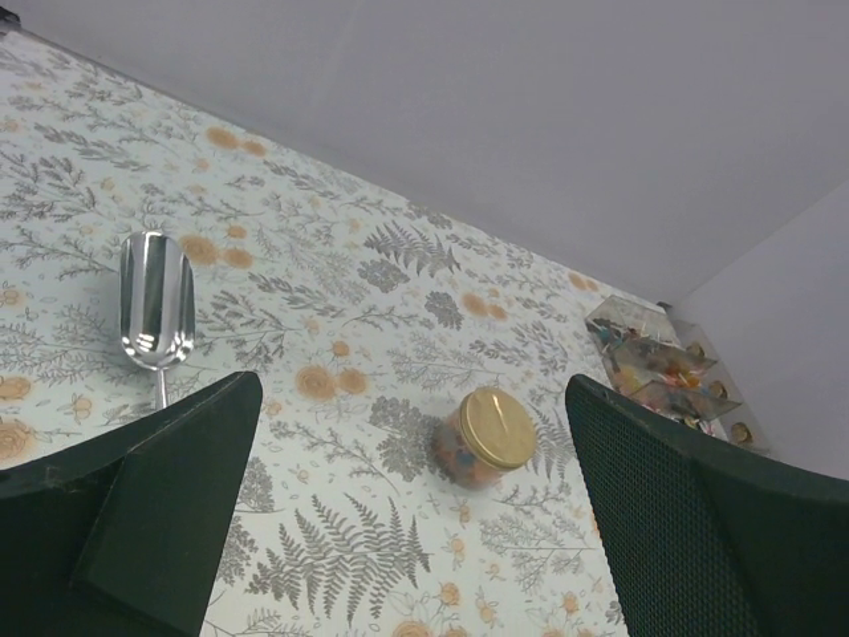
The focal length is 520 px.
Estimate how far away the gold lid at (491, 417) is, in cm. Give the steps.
True span: about 8.1 cm
Edges: (476, 390), (518, 466)
Span in the image = sqrt((518 - 476)^2 + (466 - 390)^2) = 87 px
Depth = focal length * true span / span in the image = 520 * 8.1 / 87 = 48.4 cm
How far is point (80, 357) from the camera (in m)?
0.40
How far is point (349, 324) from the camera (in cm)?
56.9
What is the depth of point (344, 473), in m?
0.46
